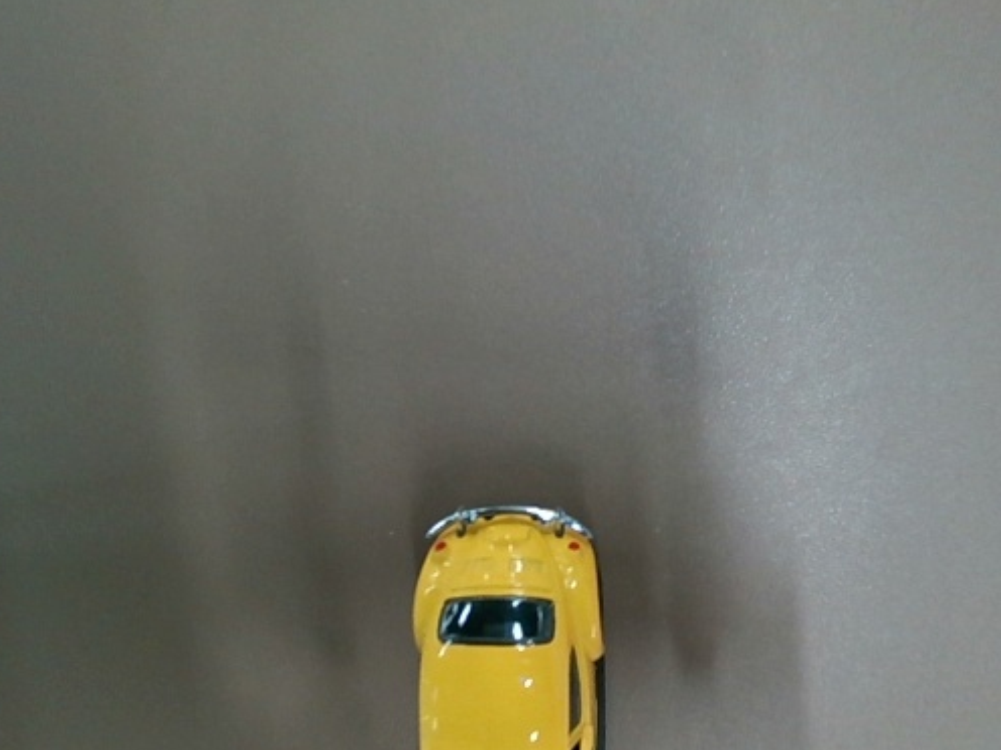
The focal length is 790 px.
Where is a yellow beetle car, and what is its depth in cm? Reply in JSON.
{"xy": [509, 585], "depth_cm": 16.6}
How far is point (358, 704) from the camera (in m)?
0.207
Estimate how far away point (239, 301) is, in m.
0.194
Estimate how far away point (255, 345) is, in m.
0.195
